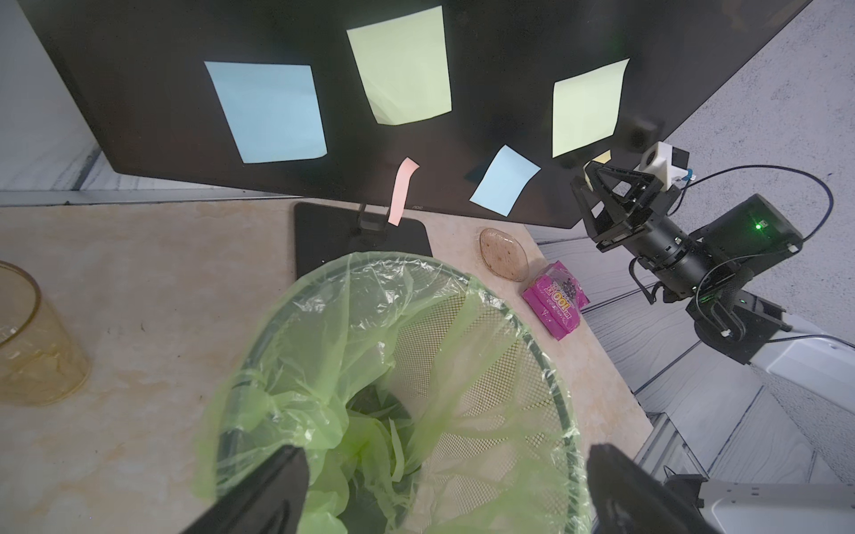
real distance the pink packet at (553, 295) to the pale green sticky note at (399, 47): 56 centimeters
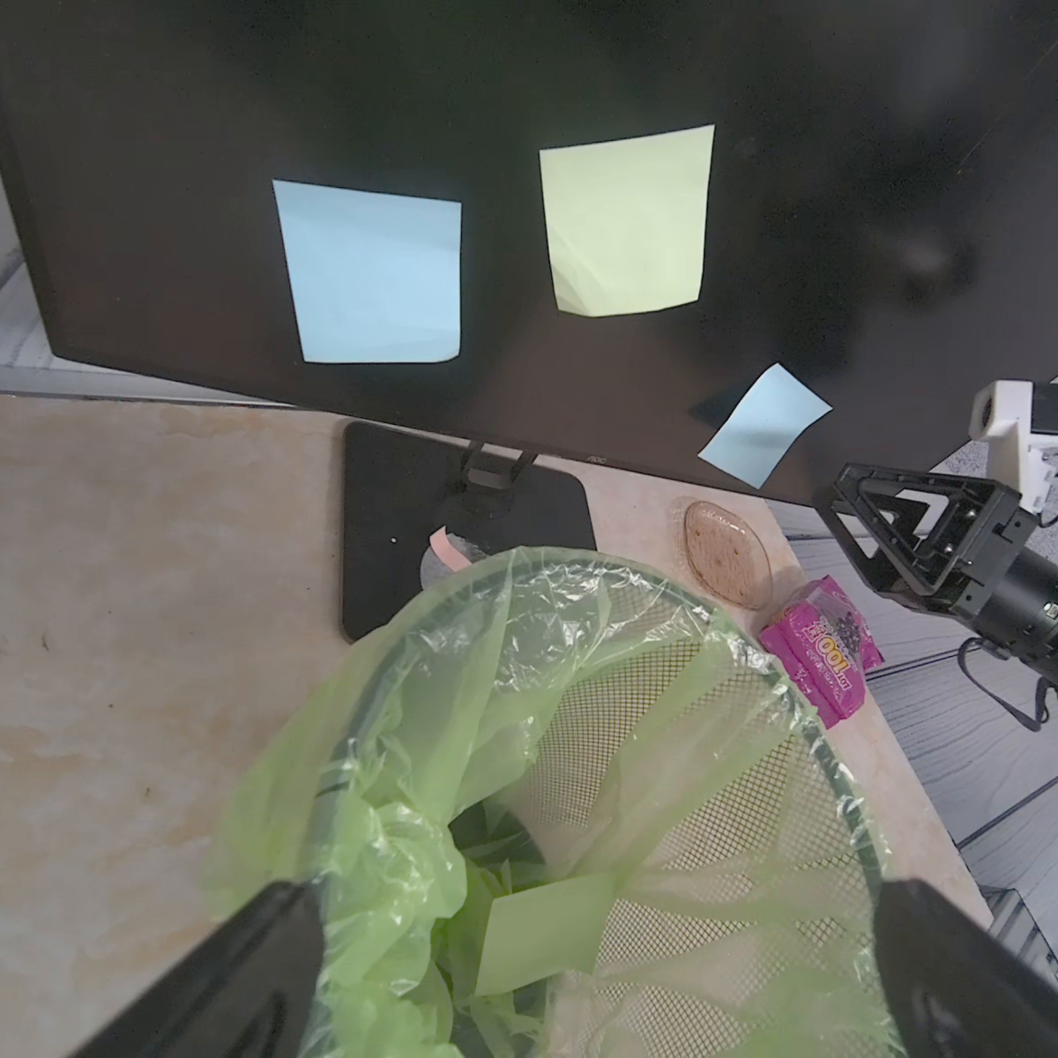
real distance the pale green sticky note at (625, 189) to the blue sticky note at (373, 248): 11 centimeters
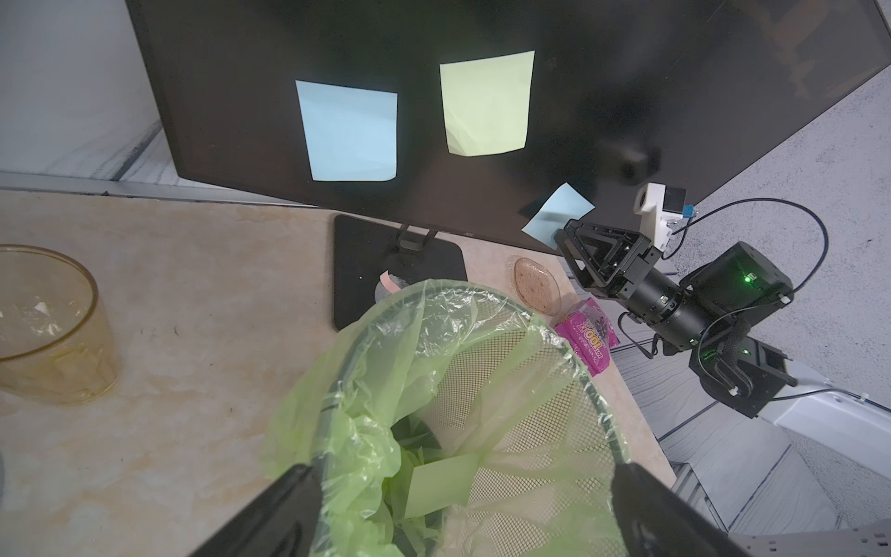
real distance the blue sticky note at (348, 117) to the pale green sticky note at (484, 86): 11 centimeters
